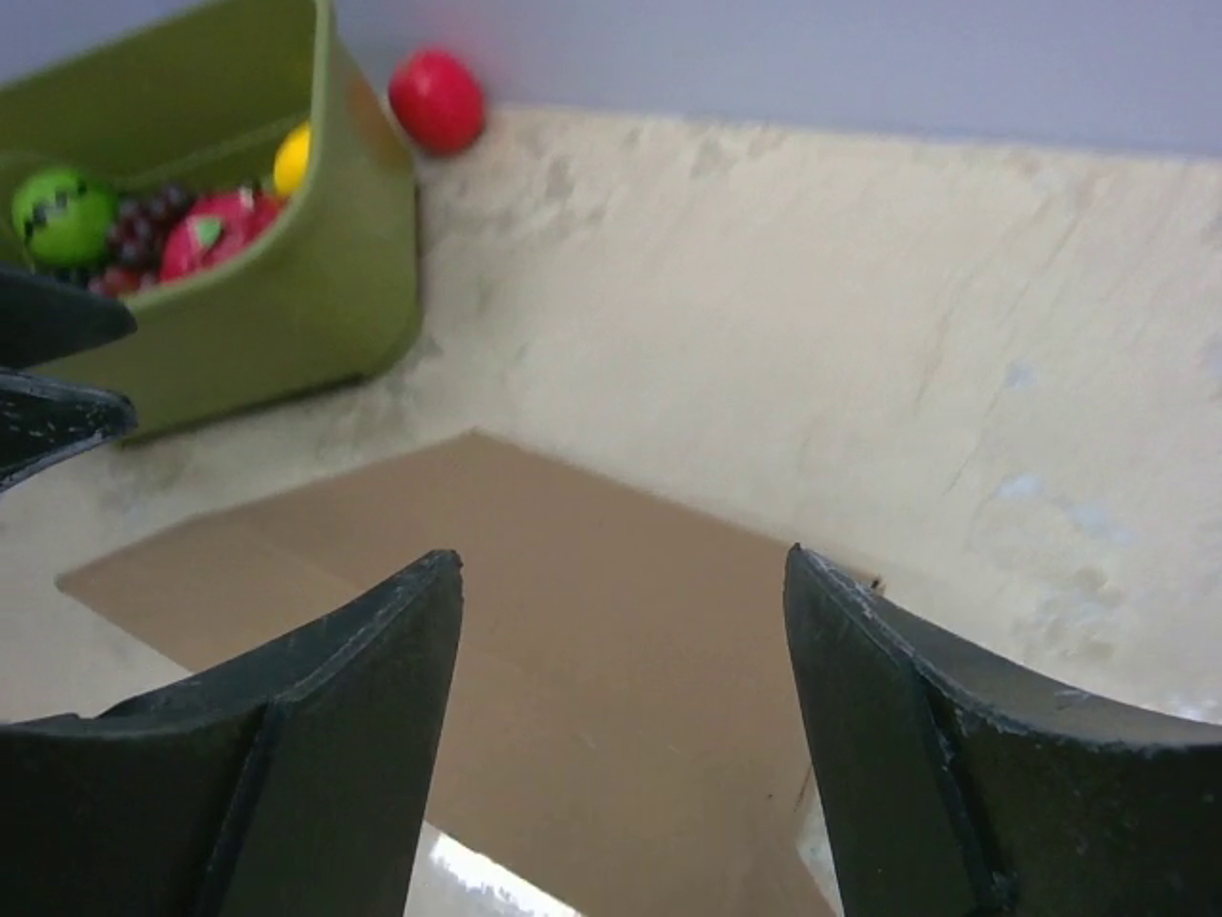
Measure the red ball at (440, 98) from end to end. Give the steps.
True size ≈ 7.1 cm
Endpoints: (407, 132), (468, 71)
Size in the image = √((468 - 407)² + (132 - 71)²) = 86 px
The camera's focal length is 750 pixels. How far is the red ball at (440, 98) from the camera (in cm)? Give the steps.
Depth = focal length · true size / size in the image = 750 · 7.1 / 86 = 61.9 cm
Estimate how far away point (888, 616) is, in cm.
10.4
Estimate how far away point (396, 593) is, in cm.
11.5
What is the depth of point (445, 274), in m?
0.608
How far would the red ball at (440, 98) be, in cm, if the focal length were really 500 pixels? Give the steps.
Depth = focal length · true size / size in the image = 500 · 7.1 / 86 = 41.3 cm
